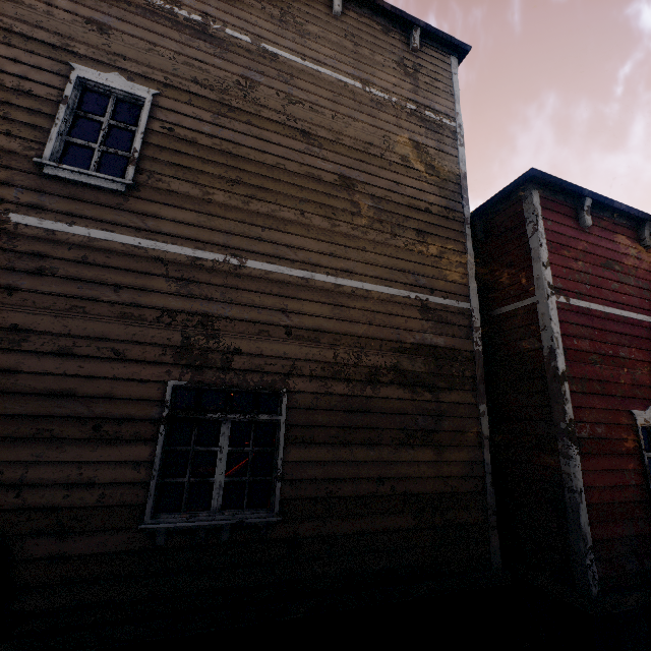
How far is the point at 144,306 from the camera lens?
3895 millimetres

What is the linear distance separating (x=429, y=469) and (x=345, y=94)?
6493 millimetres

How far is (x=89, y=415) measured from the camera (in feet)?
11.3

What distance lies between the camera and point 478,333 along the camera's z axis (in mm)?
5625

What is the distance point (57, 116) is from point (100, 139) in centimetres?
47

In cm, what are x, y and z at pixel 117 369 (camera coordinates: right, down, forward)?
(-233, 50, 364)

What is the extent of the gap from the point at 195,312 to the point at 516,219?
562 centimetres

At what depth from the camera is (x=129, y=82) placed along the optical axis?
4.48 m

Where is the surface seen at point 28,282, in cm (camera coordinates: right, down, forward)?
(-324, -47, 355)

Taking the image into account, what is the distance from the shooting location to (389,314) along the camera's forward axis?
5.11m

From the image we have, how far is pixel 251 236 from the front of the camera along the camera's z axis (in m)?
4.59

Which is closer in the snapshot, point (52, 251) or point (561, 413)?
point (52, 251)

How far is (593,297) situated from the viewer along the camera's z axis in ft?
18.2

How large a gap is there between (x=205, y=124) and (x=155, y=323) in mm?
3075

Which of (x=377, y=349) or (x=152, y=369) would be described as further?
(x=377, y=349)

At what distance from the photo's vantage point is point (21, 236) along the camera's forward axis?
143 inches

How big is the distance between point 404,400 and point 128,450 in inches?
140

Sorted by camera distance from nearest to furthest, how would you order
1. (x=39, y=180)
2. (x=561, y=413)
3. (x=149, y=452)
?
(x=149, y=452)
(x=39, y=180)
(x=561, y=413)

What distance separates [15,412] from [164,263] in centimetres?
213

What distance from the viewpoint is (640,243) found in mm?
6504

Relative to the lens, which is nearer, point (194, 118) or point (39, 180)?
point (39, 180)

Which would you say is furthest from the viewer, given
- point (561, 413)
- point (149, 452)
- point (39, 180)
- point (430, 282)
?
point (430, 282)

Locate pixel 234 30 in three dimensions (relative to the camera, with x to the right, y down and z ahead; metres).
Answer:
(-1.50, -4.88, 5.38)
